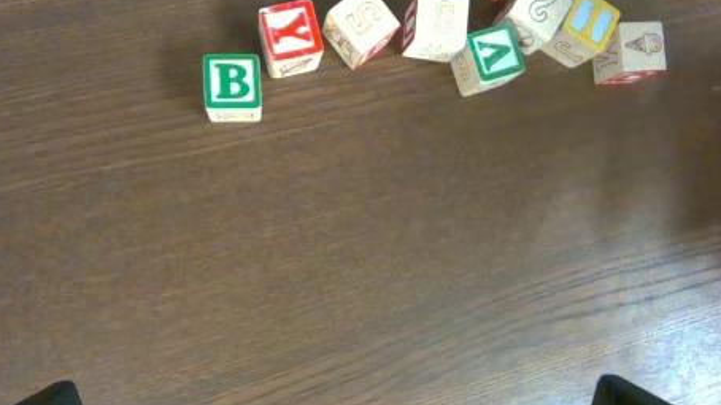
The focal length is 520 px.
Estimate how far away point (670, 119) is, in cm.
35.2
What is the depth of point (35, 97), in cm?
28.9
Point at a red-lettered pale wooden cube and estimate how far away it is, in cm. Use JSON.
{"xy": [288, 23], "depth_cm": 28.1}
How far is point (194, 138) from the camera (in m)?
0.30
